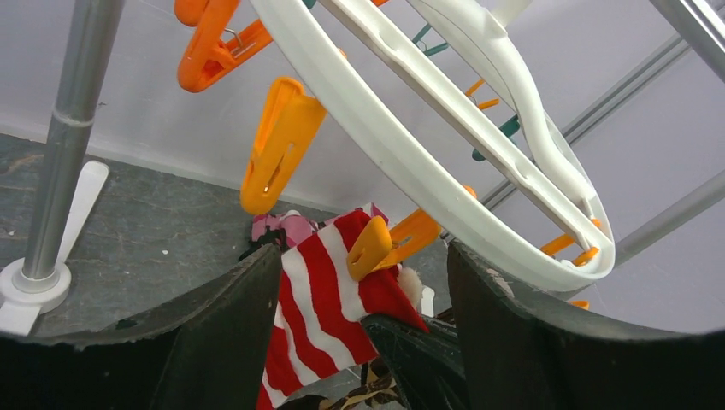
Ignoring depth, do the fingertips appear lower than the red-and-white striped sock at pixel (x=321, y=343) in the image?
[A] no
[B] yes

A

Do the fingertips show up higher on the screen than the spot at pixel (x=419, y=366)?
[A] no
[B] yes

B

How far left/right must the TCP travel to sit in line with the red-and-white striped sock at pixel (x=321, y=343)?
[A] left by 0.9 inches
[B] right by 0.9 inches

A

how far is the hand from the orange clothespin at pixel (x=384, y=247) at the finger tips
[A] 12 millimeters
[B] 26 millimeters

A

